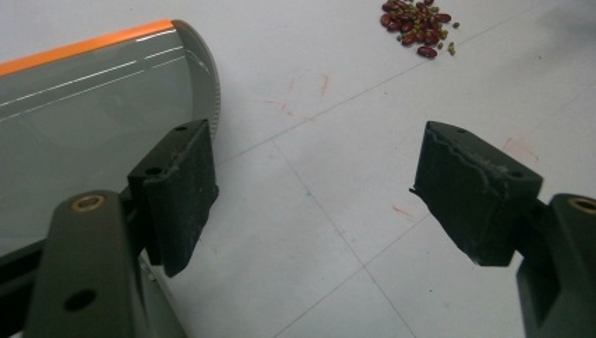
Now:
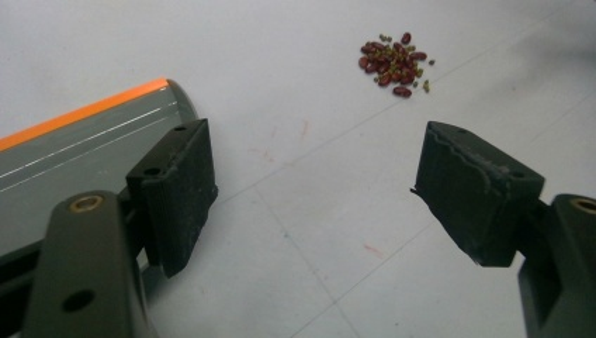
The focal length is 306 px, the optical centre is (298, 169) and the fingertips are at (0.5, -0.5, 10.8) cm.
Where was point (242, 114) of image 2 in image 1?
[256, 64]
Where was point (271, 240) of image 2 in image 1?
[292, 198]
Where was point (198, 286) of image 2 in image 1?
[210, 245]
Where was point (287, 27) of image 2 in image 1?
out of view
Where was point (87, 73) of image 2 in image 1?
[78, 8]
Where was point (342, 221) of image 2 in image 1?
[368, 182]
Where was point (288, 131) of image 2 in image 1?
[307, 85]
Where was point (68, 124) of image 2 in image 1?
[58, 60]
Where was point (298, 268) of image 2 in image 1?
[323, 229]
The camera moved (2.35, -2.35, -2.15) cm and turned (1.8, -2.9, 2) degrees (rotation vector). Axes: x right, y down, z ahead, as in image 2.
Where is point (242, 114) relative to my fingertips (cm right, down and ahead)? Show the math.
Match in image 1: (256, 64)
Lens distortion: small
Corrected for the turn = (256, 64) rotated by (-1.8, 2.9, -2) degrees = (269, 76)
Disparity in y = 76 - 114 = -38 px
Pixels from centre = 76 - 169 = -93 px
Depth = (focal length · move down - pixels from centre · move ahead) / disparity = (306 · (-2.35) - (-93) · (-2.15)) / (-38) = (-719.1 - 199.95) / (-38) = -919.05 / (-38) = 24.2 cm
Right of the camera = (x - centre x) · depth / focal length = (242 - 298) · 24.2 / 306 = -4.4 cm
Down from the camera = (y - centre y) · depth / focal length = (114 - 169) · 24.2 / 306 = -4.3 cm
From the fingertips = (right, down, depth) - fingertips = (-4.4, -4.3, 24.2) - (0.5, -0.5, 10.8) = (-4.9, -3.8, 13.4) cm
Would the fingertips close on that exact spot? no
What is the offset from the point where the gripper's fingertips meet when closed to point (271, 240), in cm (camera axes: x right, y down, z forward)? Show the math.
Match in image 1: (292, 198)
Lens distortion: small
Corrected for the turn = (292, 198) rotated by (-1.8, 2.9, -2) degrees = (309, 208)
Disparity in x = 309 - 271 = 38 px
Pixels from centre = 309 - 298 = 11 px
Depth = (focal length · move right - pixels from centre · move ahead) / disparity = (306 · 2.35 - 11 · (-2.15)) / 38 = (719.1 - (-23.65)) / 38 = 742.75 / 38 = 19.5 cm
Right of the camera = (x - centre x) · depth / focal length = (271 - 298) · 19.5 / 306 = -1.7 cm
Down from the camera = (y - centre y) · depth / focal length = (240 - 169) · 19.5 / 306 = 4.5 cm
From the fingertips = (right, down, depth) - fingertips = (-1.7, 4.5, 19.5) - (0.5, -0.5, 10.8) = (-2.2, 5.0, 8.7) cm
Would the fingertips close on that exact spot? no
